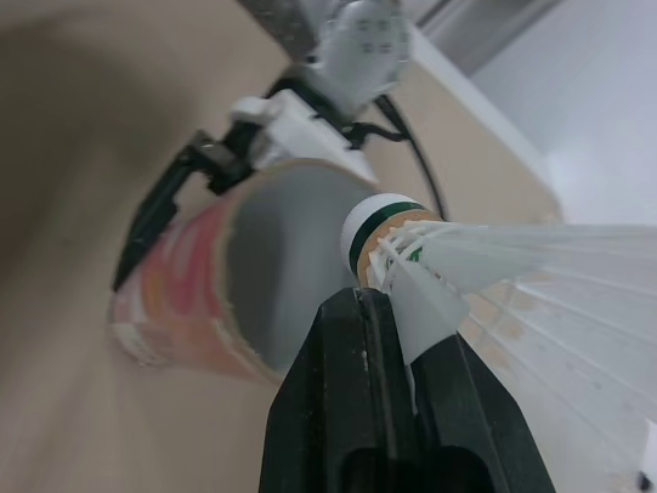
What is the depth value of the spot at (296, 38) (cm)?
approx. 26.0 cm
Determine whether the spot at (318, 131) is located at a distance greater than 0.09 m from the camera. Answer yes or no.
yes
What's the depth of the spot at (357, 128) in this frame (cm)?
approx. 26.3 cm
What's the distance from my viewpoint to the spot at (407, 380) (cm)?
approx. 6.5 cm
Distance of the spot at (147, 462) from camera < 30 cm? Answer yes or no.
yes
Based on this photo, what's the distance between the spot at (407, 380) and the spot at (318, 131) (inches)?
approx. 7.2 in
